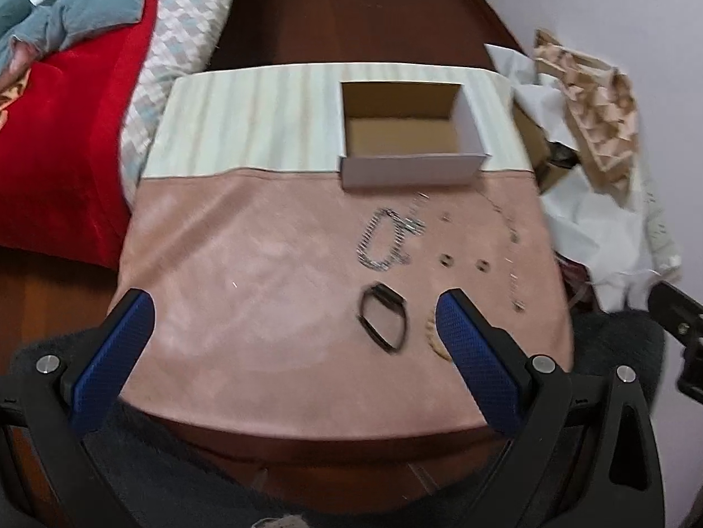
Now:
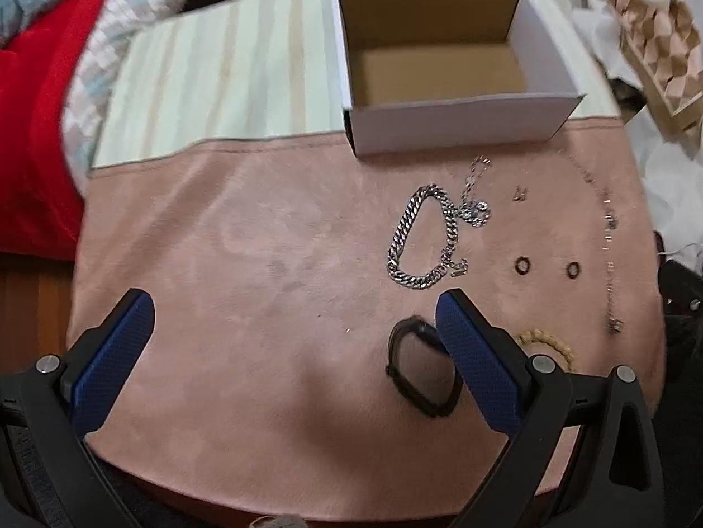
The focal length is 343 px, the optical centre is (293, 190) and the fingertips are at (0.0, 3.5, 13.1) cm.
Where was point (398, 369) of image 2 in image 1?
[365, 319]
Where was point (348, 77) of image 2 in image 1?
[343, 137]
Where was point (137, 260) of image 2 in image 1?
[185, 245]
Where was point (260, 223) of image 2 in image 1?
[276, 225]
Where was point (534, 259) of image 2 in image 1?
[455, 257]
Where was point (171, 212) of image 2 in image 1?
[214, 213]
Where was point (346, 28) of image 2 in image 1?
[343, 104]
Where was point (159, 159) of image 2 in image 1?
[202, 177]
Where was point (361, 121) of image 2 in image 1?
[348, 165]
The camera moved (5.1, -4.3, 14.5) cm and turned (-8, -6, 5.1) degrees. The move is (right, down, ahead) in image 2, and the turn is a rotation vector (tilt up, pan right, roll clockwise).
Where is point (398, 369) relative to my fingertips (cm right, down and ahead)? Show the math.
In image 1: (365, 319)
Lens distortion: too large to triangulate
Depth ≈ 20.9 cm
Right of the camera ≈ 7.4 cm
Down from the camera ≈ 12.5 cm
From the fingertips = (right, down, depth) - fingertips = (7.4, 12.5, 20.9) - (0.0, 3.5, 13.1) = (7.4, 9.0, 7.8) cm
Between the fingers? no
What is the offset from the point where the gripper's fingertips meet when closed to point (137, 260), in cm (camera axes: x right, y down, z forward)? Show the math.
In image 1: (185, 245)
Lens distortion: too large to triangulate
Depth ≈ 28.6 cm
Right of the camera ≈ -14.2 cm
Down from the camera ≈ 6.4 cm
From the fingertips = (right, down, depth) - fingertips = (-14.2, 6.4, 28.6) - (0.0, 3.5, 13.1) = (-14.2, 2.9, 15.5) cm
Between the fingers? no
